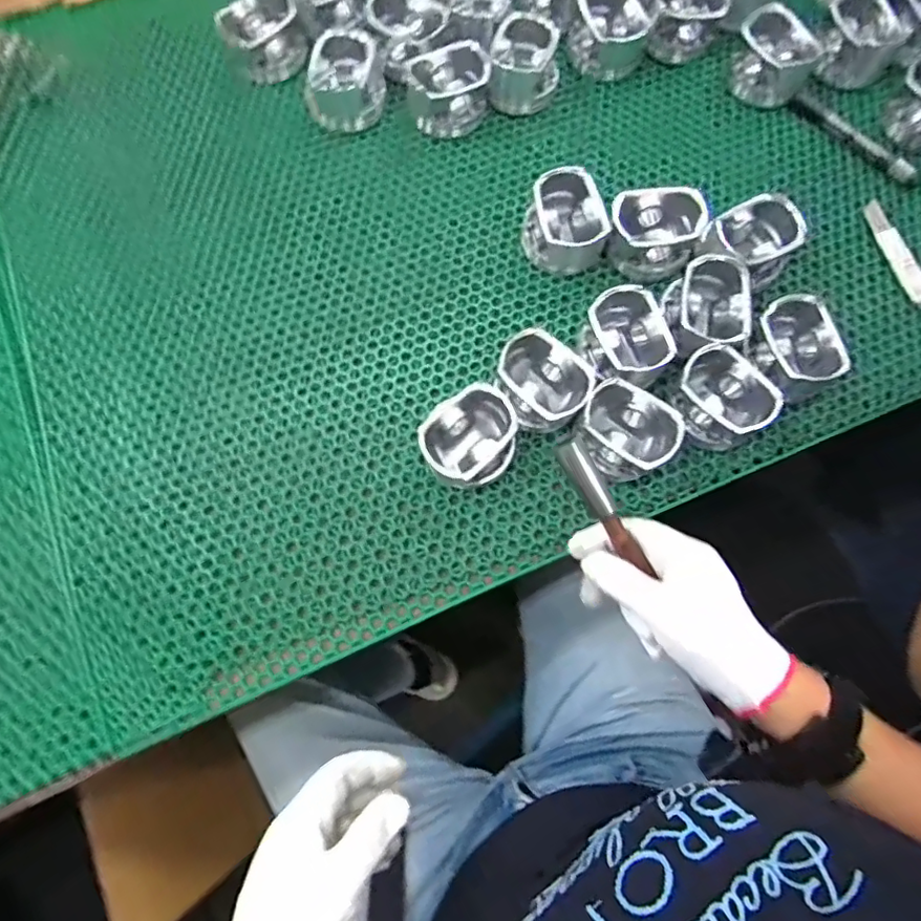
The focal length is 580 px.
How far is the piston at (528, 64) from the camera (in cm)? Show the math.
Edges: (523, 11), (523, 116)
True size ≈ 10.1 cm
Size in the image = 116 - 11 = 105 px
Depth = focal length × true size / size in the image = 580 × 10.1 / 105 = 55.8 cm
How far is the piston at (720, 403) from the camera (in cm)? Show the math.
Edges: (692, 355), (766, 428)
True size ≈ 8.6 cm
Size in the image = √((766 - 692)² + (428 - 355)²) = 104 px
Depth = focal length × true size / size in the image = 580 × 8.6 / 104 = 48.0 cm
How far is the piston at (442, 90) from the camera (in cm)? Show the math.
Edges: (450, 44), (450, 139)
True size ≈ 9.2 cm
Size in the image = 139 - 44 = 95 px
Depth = focal length × true size / size in the image = 580 × 9.2 / 95 = 56.2 cm
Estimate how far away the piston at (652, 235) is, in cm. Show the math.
Edges: (610, 217), (709, 217)
True size ≈ 8.7 cm
Size in the image = 709 - 610 = 99 px
Depth = focal length × true size / size in the image = 580 × 8.7 / 99 = 51.0 cm
